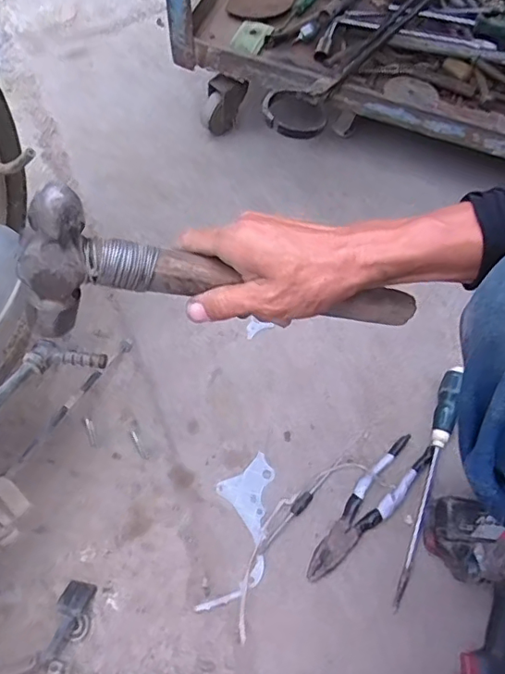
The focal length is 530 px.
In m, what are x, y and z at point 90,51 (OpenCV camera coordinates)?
(-0.277, -0.487, 0.913)

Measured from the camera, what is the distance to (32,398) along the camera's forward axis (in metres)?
0.661

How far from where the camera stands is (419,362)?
0.692m

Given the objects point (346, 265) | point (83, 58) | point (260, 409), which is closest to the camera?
point (346, 265)

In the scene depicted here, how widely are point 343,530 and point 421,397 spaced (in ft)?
0.640

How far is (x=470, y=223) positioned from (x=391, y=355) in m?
0.343

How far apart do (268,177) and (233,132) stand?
9.6cm

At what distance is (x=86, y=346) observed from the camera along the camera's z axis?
70.4 cm

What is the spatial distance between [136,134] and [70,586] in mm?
652

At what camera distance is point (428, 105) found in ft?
2.416

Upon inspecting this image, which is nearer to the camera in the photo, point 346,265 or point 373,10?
point 346,265

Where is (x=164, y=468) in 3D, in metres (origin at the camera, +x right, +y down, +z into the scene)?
(-0.105, 0.156, 0.634)

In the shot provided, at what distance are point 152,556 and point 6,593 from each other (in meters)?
0.160

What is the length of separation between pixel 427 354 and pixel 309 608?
1.110 ft

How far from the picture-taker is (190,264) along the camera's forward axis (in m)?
0.383

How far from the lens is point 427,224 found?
37.1cm

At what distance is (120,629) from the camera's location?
0.561 metres

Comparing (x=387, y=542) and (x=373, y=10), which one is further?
(x=373, y=10)

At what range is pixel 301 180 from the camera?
0.830 m

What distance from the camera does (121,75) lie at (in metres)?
0.903

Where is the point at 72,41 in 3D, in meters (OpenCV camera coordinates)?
(-0.312, -0.512, 0.927)

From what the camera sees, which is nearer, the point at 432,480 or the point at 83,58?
the point at 432,480

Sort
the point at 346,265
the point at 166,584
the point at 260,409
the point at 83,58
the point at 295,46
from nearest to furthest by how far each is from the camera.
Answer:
1. the point at 346,265
2. the point at 166,584
3. the point at 260,409
4. the point at 295,46
5. the point at 83,58
